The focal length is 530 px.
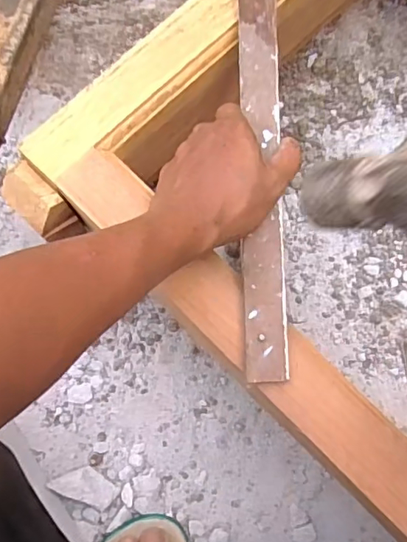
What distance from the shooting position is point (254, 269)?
40.3cm

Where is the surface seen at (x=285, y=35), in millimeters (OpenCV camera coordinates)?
(81, -229, 533)

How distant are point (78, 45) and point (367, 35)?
33.1cm

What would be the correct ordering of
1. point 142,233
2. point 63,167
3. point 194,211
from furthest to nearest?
point 63,167
point 194,211
point 142,233

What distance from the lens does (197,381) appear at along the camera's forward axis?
56.8 centimetres

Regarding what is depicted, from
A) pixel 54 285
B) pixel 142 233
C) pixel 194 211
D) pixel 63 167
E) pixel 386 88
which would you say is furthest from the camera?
pixel 386 88

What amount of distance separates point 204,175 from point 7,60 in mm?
283

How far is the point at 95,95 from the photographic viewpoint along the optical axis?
45.5cm

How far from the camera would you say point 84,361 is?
0.583 metres

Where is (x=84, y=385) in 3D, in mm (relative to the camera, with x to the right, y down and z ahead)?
(-130, 126, 580)

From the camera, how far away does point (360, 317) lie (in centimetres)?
57.7

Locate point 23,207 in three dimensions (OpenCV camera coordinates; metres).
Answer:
(-0.152, -0.053, 0.461)

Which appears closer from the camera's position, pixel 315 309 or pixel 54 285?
pixel 54 285

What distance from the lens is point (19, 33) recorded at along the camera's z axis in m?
0.547

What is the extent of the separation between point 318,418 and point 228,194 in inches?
6.96

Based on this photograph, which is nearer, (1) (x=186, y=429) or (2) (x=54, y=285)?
(2) (x=54, y=285)

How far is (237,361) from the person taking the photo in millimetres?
398

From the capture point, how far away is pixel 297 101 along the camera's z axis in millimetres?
619

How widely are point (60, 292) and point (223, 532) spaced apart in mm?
395

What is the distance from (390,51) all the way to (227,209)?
1.289ft

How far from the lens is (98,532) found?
55.2cm

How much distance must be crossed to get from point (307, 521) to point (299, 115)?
448 mm

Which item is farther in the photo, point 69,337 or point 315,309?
point 315,309
